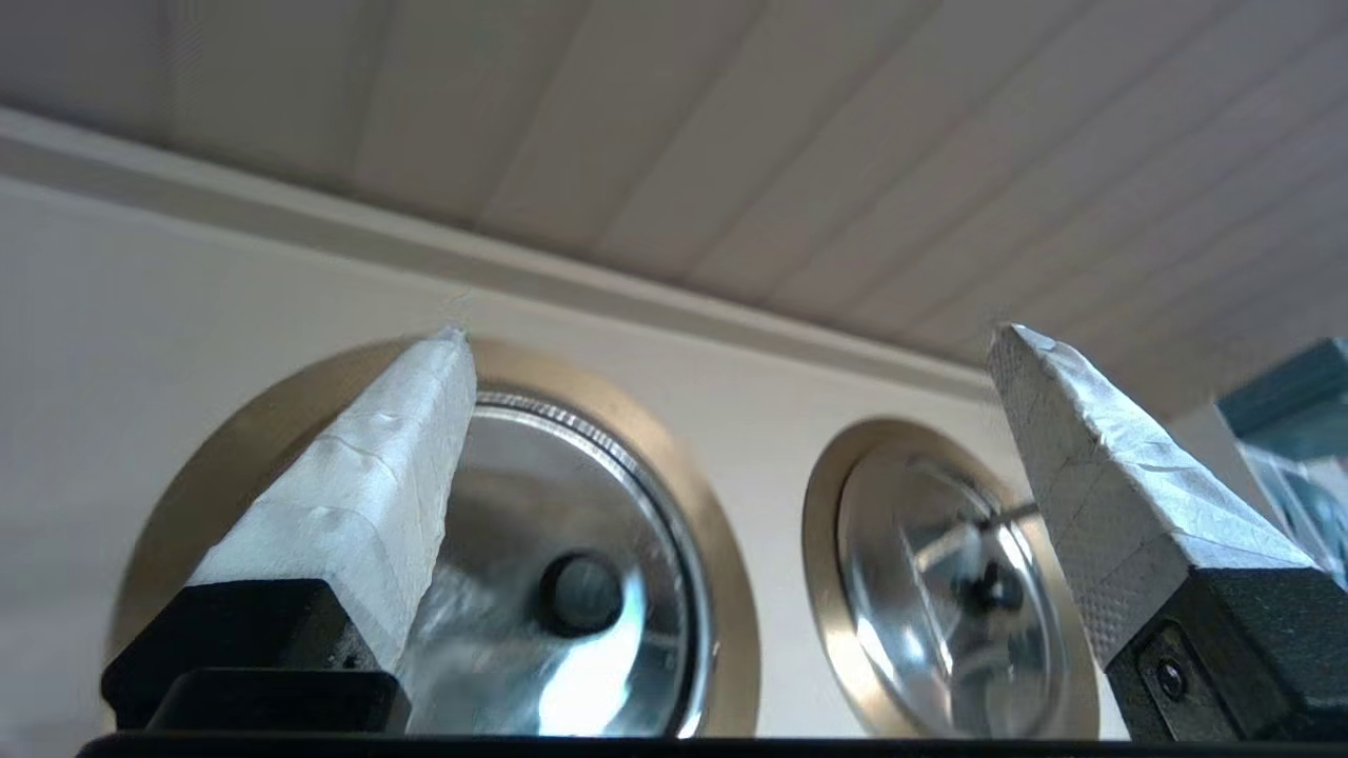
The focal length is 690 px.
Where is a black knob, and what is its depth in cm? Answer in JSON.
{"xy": [582, 582], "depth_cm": 32.9}
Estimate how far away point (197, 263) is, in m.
0.344
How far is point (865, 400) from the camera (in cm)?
57.6
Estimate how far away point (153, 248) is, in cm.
33.5
